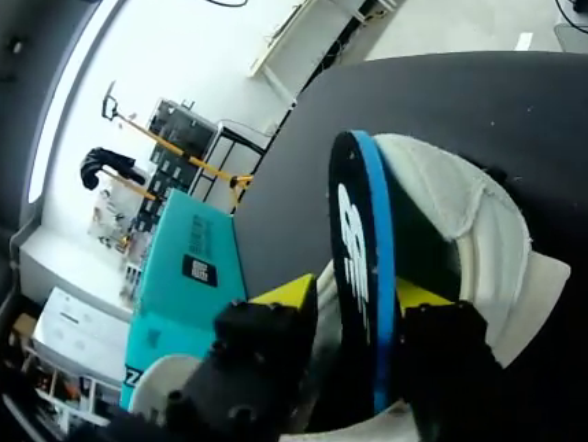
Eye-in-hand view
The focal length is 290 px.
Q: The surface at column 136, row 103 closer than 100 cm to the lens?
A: No.
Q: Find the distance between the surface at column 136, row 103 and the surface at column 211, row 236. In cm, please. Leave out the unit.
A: 280
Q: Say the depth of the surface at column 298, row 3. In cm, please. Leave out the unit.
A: 245
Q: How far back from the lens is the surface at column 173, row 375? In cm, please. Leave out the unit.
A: 11
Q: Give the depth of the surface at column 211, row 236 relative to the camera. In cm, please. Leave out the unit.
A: 54
